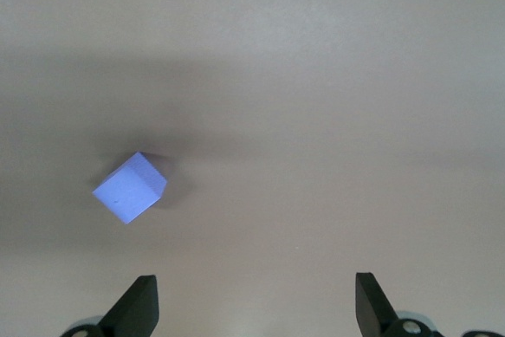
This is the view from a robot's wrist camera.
How much reach is still needed along the approach axis to get level with the blue block? Measure in cm. Answer in a sentence.
Answer: Depth-wise, along the approach, the blue block lies in front of the fingers by 26.8 centimeters.
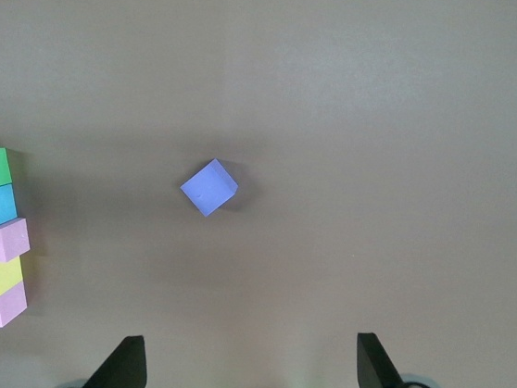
How much reach is still needed along the approach axis to get level with the blue block near 212,185? Measure in cm. Answer in a sentence.
Answer: Depth-wise, along the approach, the blue block near 212,185 lies in front of the fingers by 39.1 centimeters.
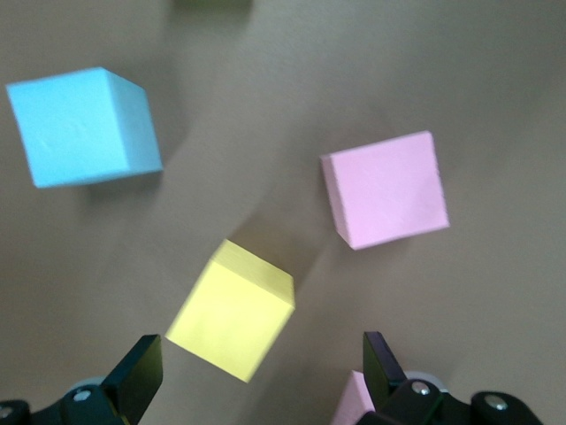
How much reach is still needed along the approach axis to get level with the yellow block near 239,305? Measure in cm. Answer in a sentence.
Answer: Depth-wise, along the approach, the yellow block near 239,305 lies in front of the fingers by 4.8 centimeters.
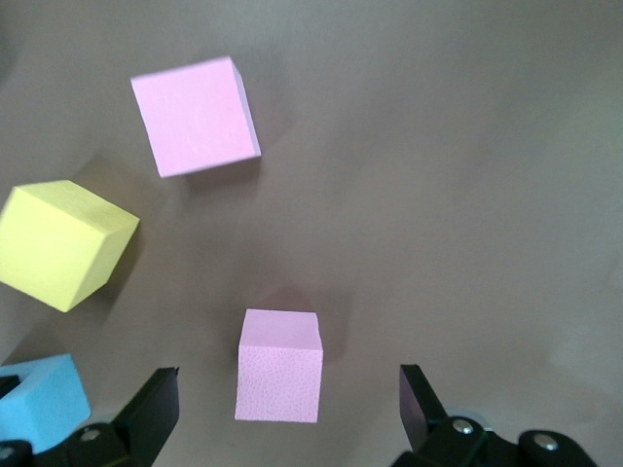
How much reach is still needed along the approach axis to get level with the yellow block near 65,237? Measure in cm. Answer in a sentence.
Answer: Depth-wise, along the approach, the yellow block near 65,237 lies in front of the fingers by 7.7 centimeters.
